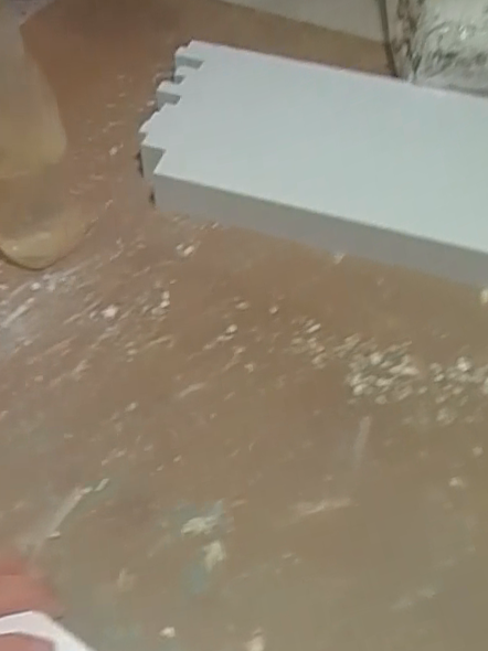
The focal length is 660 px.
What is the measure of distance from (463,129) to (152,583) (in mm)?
464

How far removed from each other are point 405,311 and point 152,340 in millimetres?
191

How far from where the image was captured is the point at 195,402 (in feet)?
1.50

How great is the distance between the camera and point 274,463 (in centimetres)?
43.5

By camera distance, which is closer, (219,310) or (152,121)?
(219,310)

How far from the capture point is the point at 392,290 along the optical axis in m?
0.52

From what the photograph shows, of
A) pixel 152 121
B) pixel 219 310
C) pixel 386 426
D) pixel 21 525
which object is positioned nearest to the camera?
pixel 21 525

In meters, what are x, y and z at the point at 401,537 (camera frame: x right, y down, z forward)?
(0.093, 0.124, 0.409)

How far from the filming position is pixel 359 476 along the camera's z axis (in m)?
0.43

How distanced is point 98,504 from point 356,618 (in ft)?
0.53

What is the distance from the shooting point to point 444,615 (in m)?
0.39

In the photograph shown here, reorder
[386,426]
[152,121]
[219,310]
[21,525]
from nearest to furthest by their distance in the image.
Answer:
1. [21,525]
2. [386,426]
3. [219,310]
4. [152,121]

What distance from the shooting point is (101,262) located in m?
0.53

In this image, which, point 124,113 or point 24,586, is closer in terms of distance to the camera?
point 24,586

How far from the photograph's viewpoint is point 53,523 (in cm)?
40.4

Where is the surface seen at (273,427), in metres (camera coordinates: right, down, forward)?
(0.019, 0.067, 0.448)

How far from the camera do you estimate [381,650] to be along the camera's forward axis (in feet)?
1.23

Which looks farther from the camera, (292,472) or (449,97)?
(449,97)

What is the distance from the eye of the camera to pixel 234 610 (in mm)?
381

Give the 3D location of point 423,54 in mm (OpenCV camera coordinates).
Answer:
(160, -242, 575)

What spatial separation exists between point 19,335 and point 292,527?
0.24 m

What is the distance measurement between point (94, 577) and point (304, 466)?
0.14 metres

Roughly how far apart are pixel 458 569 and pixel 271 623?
0.11 m
